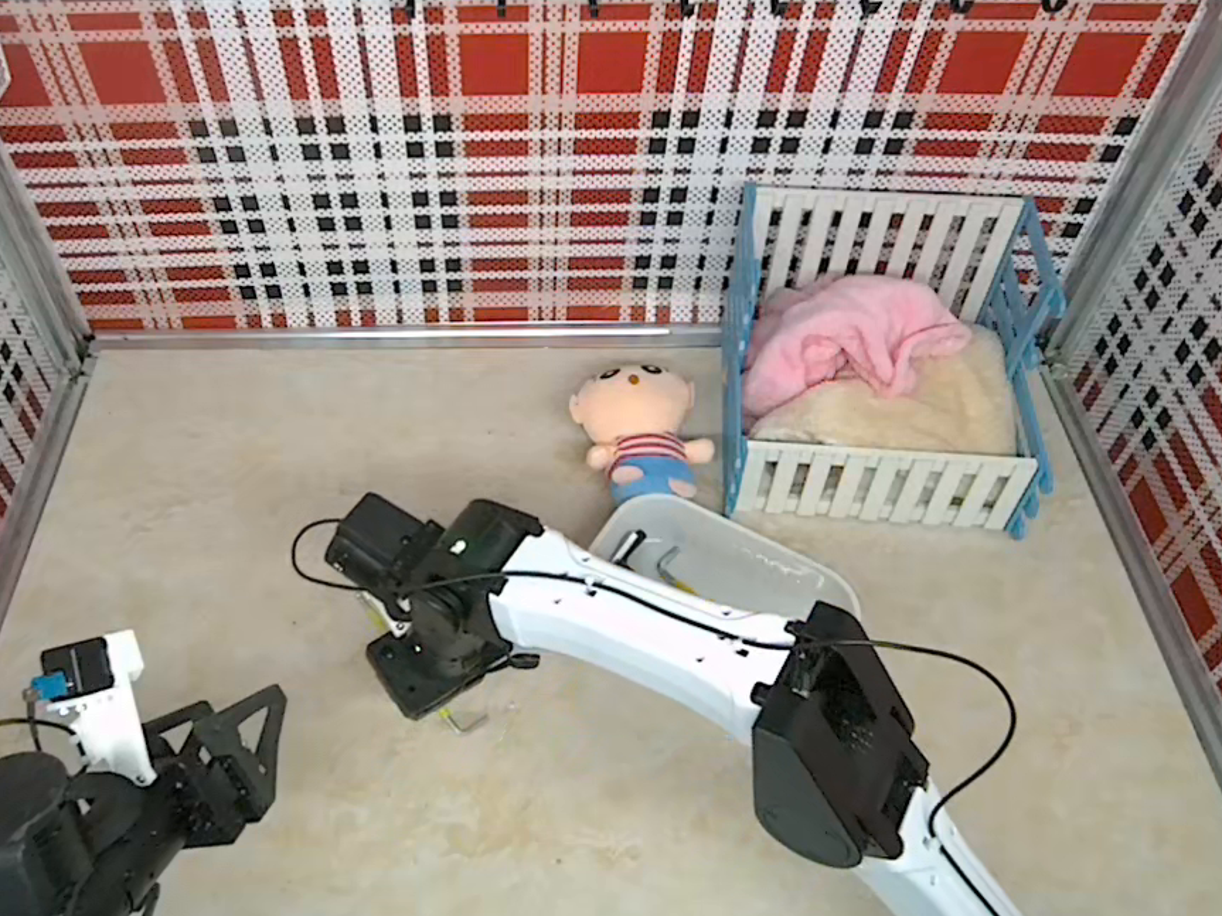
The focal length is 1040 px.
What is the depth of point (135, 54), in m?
0.996
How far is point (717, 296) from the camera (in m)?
1.268
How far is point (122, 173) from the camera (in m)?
1.111
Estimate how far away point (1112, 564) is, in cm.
104.3
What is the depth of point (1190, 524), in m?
1.042
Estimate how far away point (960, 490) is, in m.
1.015
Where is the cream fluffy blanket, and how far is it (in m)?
(964, 404), 1.059 m
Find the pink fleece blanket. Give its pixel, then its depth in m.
(810, 327), 1.019 m
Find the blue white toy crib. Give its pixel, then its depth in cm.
(884, 351), 101.5 cm
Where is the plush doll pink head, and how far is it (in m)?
(632, 415), 1.068 m
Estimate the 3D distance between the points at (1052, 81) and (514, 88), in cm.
53.3
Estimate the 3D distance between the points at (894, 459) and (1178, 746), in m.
0.348
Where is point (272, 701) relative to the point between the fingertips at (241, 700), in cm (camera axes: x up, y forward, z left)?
0.6, -2.8, -2.8
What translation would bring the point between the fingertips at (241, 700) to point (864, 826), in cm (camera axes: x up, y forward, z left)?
-3.1, -14.6, -37.6
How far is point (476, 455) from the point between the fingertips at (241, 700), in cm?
47.4
